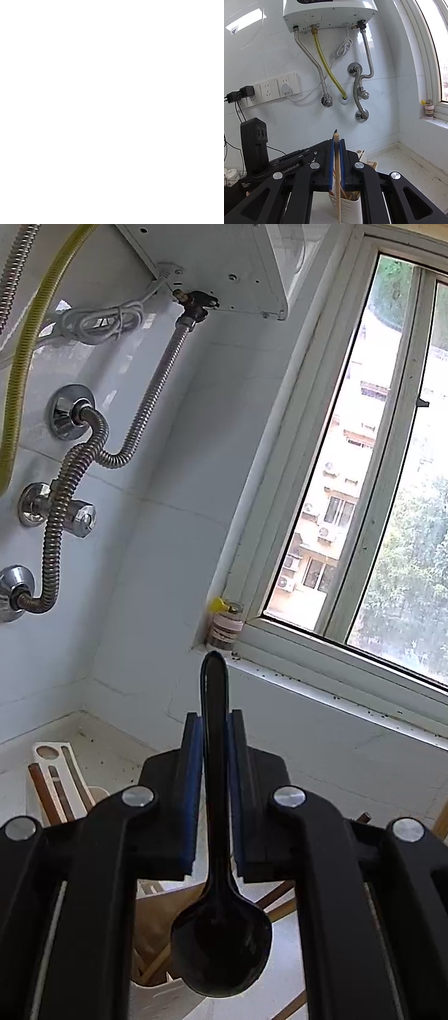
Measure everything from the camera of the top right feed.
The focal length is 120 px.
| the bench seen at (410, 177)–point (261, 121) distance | 54.4 centimetres |
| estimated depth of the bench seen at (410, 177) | 37.0 centimetres |
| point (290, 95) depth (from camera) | 45.3 centimetres |
